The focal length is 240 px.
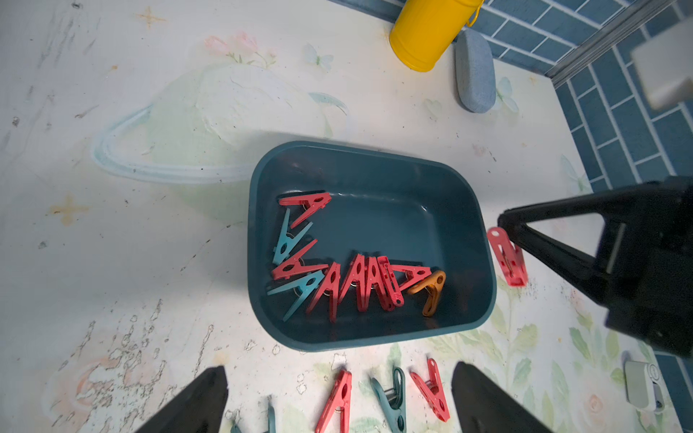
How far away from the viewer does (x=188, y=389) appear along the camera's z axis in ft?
0.257

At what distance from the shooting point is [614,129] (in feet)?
1.702

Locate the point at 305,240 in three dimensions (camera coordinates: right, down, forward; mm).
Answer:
(-36, 12, 257)

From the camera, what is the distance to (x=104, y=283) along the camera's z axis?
0.195m

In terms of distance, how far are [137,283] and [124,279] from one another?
1.0 centimetres

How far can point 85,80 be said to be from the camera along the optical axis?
0.752 feet

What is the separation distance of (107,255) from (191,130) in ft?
0.432

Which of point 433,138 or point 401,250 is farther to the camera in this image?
point 433,138

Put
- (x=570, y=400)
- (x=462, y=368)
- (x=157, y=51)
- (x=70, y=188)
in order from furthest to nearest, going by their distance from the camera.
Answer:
(x=570, y=400)
(x=157, y=51)
(x=70, y=188)
(x=462, y=368)

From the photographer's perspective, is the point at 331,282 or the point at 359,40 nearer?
the point at 331,282

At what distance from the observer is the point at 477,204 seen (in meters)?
0.261

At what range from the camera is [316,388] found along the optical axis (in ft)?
0.748

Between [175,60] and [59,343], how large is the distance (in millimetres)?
267

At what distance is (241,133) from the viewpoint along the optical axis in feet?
0.878

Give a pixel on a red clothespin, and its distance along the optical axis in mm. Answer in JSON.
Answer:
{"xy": [505, 258], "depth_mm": 179}

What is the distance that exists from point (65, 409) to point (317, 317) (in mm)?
189

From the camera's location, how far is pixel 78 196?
0.204 meters

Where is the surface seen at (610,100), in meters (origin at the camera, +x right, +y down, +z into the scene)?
(0.585, -0.262, 0.523)
